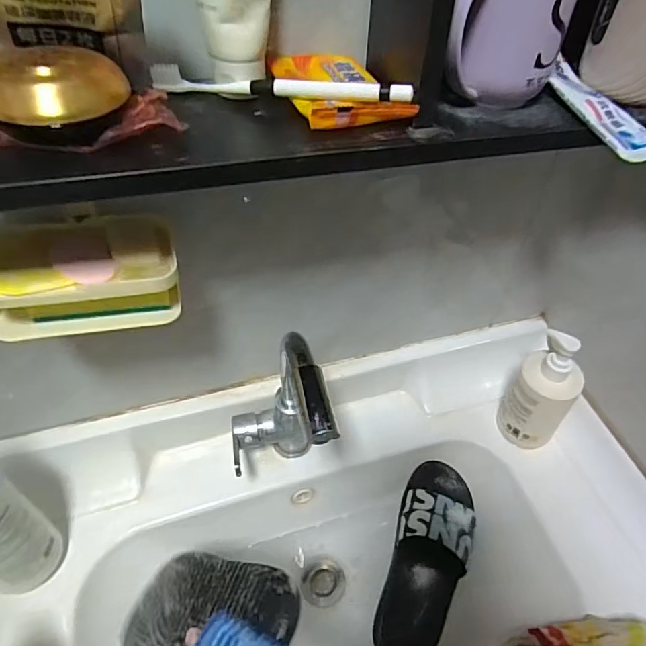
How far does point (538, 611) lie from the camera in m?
0.58

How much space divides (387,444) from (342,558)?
167 millimetres

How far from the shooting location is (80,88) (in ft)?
1.00

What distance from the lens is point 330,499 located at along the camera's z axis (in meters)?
0.69

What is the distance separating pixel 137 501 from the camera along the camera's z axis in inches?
24.93

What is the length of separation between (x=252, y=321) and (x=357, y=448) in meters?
0.24

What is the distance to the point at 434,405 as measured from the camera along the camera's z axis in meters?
0.72

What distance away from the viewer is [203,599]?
0.48 m

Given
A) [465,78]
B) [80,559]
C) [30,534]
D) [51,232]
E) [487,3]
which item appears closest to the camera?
[487,3]

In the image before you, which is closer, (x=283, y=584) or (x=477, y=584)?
(x=283, y=584)

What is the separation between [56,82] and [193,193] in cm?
17.3

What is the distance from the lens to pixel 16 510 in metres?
0.49

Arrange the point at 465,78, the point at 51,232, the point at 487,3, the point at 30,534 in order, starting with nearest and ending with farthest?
the point at 487,3 < the point at 465,78 < the point at 51,232 < the point at 30,534

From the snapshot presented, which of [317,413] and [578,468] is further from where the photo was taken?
[578,468]

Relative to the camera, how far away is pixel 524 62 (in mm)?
343

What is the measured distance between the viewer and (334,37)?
1.273 ft

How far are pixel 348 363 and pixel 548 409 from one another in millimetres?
264

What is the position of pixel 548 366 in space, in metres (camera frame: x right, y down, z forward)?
(0.277, 0.054, 0.592)

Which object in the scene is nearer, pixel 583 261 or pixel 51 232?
pixel 51 232

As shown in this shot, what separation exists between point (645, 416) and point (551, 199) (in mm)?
297

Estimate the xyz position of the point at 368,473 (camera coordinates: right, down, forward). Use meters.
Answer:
(0.065, 0.210, 0.692)

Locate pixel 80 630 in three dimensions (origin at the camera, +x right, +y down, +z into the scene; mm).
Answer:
(-252, 322, 540)

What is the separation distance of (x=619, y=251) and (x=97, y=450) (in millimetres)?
677
